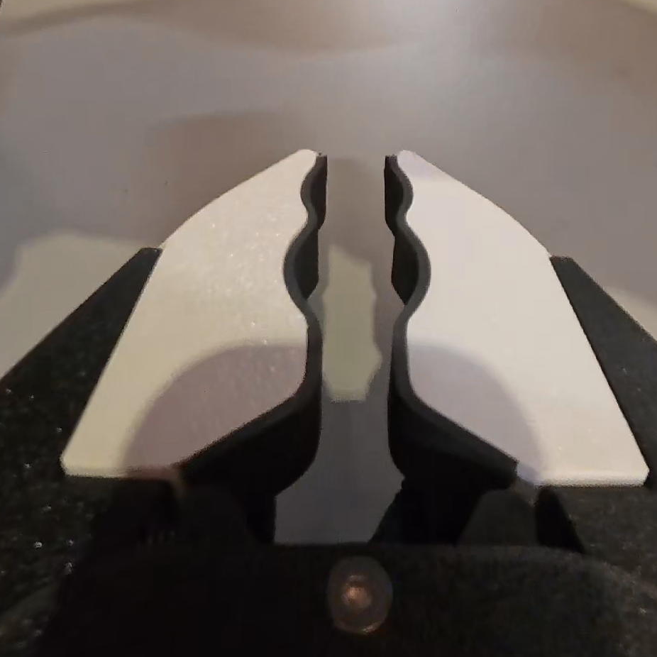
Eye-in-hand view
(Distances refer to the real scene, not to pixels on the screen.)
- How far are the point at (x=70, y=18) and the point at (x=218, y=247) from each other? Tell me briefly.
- roughly 23.2 centimeters
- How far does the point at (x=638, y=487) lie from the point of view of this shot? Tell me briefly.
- The camera is 6.8 centimeters from the point at (x=638, y=487).
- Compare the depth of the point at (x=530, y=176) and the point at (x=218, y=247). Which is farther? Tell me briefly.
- The farther one is the point at (x=530, y=176).
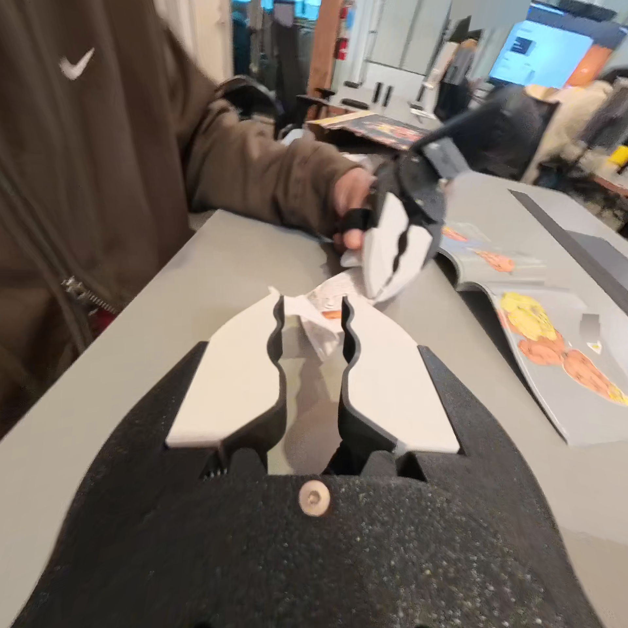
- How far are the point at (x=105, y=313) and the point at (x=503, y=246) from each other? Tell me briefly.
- roughly 49.5 centimeters
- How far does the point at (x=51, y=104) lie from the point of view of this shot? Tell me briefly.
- The camera is 15.7 centimeters from the point at (x=51, y=104).
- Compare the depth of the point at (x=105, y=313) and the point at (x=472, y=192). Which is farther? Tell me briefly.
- The farther one is the point at (x=472, y=192).
